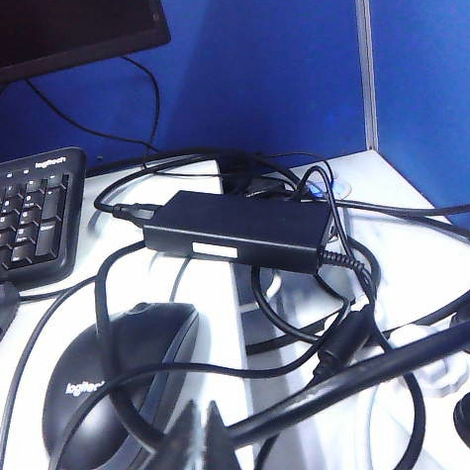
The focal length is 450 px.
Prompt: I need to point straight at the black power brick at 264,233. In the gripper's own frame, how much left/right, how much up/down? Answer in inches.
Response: 0.8in to the right; 3.3in down

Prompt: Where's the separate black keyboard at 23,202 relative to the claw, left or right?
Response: left

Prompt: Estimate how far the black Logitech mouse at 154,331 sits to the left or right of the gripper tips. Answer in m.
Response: 0.037m to the left

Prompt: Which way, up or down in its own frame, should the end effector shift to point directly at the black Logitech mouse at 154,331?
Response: down

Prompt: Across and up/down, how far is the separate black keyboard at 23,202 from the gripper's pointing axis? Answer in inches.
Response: 7.3in to the left; 4.0in down

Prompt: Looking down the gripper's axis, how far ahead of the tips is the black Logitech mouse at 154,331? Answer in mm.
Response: roughly 102mm

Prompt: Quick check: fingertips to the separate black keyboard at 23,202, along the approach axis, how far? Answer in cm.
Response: roughly 27.9cm

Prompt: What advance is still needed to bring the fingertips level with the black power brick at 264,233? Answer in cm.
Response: roughly 20.5cm

